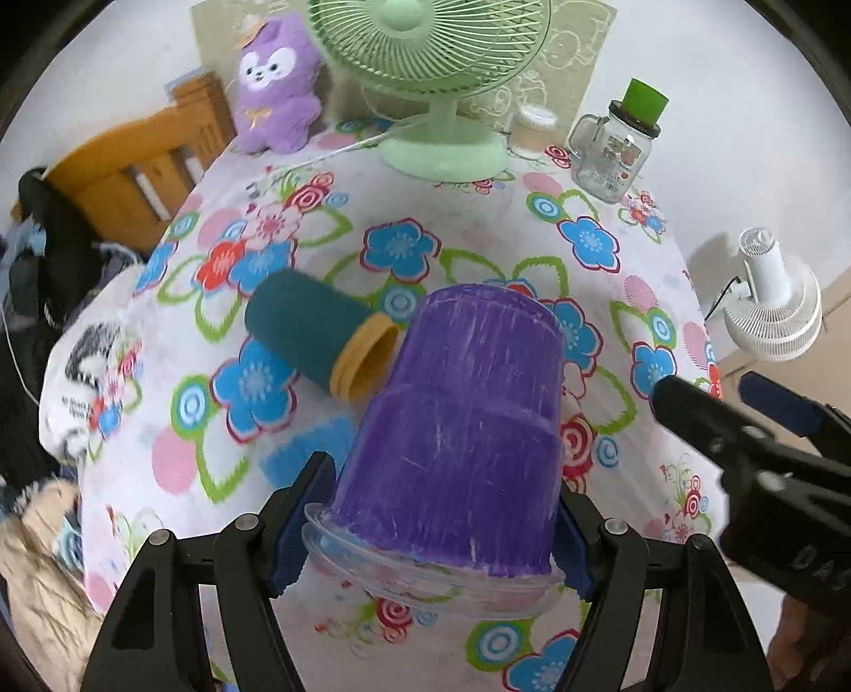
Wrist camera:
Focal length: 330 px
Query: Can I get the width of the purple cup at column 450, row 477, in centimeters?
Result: 5.2 centimeters
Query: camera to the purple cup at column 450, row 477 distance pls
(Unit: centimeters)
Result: 6.5 centimeters
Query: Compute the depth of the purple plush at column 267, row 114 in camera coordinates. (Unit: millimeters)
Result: 287 millimeters
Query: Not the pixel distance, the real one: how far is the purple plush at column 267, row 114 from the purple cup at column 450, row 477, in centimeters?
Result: 47.0 centimeters
